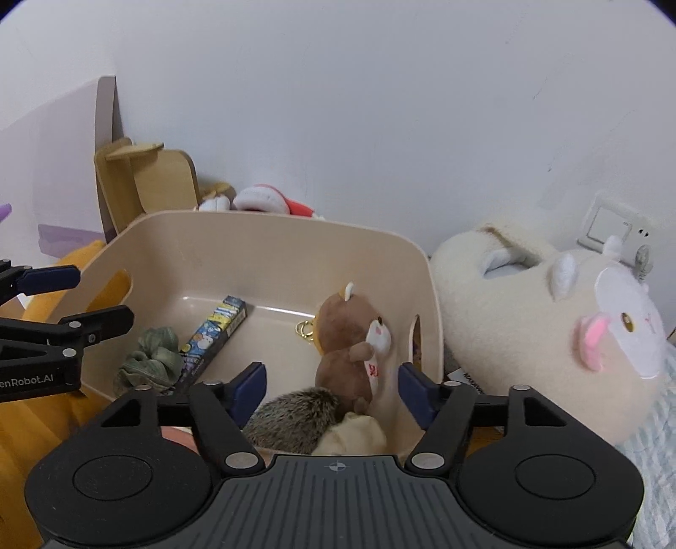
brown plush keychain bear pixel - 351,338
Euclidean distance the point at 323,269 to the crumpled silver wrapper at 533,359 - no crumpled silver wrapper in this image
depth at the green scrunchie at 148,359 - 245 millimeters
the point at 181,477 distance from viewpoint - 48 millimeters
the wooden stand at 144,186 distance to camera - 444 millimeters
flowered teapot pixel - not visible
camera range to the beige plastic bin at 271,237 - 295 millimeters
